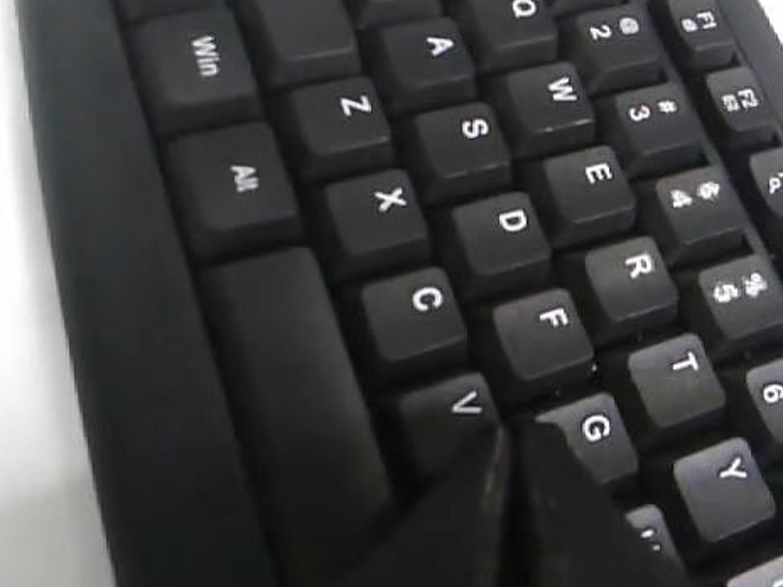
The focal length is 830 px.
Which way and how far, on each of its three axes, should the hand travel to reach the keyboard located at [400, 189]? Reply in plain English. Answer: For the jaws to reach the keyboard, they need to travel 0.7 inches left, 1.6 inches up and 1.5 inches forward.
